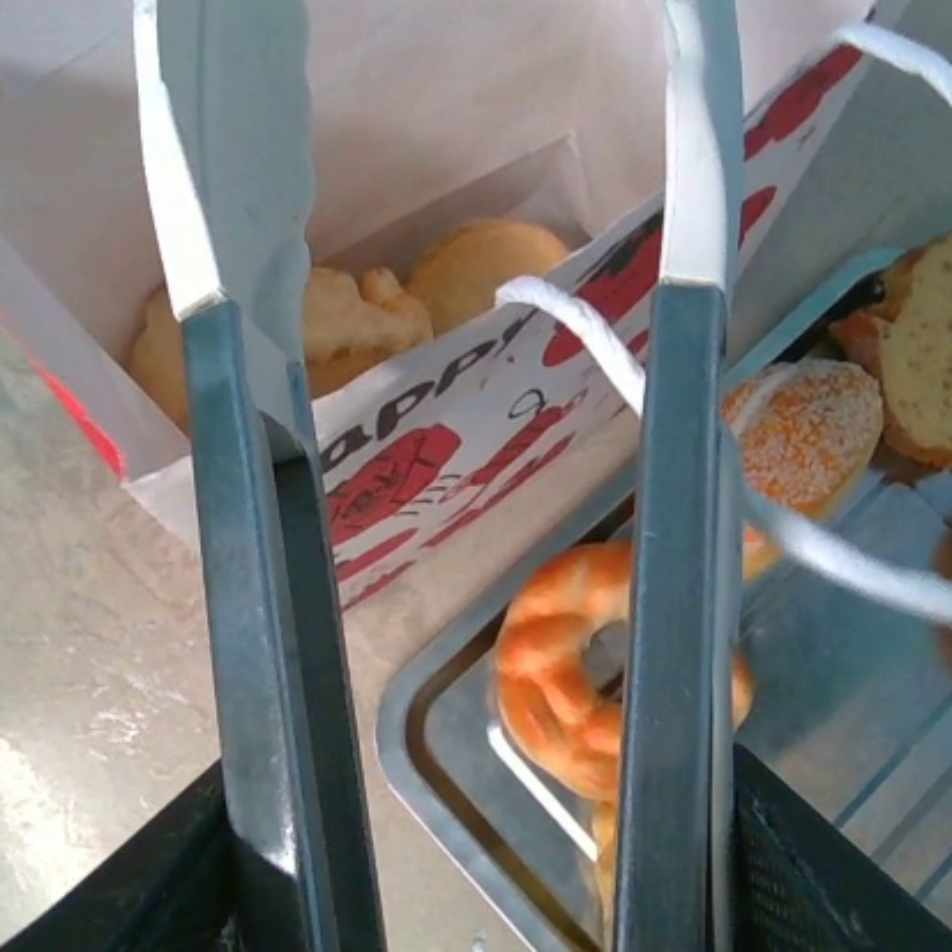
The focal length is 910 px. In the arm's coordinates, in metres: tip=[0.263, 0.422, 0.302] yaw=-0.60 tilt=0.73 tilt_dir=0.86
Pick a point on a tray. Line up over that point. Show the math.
Tray: pixel (886, 729)
Spot straight below the gripper: (419, 729)
Error right in the picture ≈ 0.203 m
Error up in the picture ≈ -0.003 m
Picture right, in the arm's axes = (cos(yaw), sin(yaw)) = (cos(-0.60), sin(-0.60)) = (0.825, -0.565)
Picture up, in the arm's axes = (-sin(yaw), cos(yaw)) = (0.565, 0.825)
Move = error right × picture right + error up × picture up = 0.203 × (0.825, -0.565) + (-0.003) × (0.565, 0.825) = (0.166, -0.117) m
Goal = tip + move = (0.263, 0.422) + (0.166, -0.117) = (0.429, 0.305) m
Length of the move = √(0.166² + (-0.117)²) = 0.203 m
Lined up before moving (within 0.02 m)? 0.203 ≥ 0.02, so no
